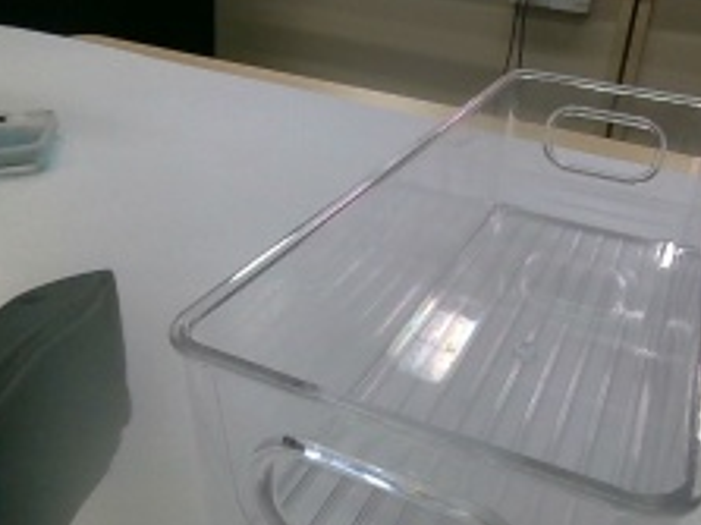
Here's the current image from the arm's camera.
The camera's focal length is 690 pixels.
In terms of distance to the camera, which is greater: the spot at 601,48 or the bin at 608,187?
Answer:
spot at 601,48
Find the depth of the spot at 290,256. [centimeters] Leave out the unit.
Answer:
16.6
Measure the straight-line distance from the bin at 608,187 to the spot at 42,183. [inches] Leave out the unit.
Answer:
11.4
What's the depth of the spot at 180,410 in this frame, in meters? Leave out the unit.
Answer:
0.222
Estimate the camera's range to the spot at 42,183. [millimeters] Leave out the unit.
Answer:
368
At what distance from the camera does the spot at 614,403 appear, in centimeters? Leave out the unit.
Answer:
23.0
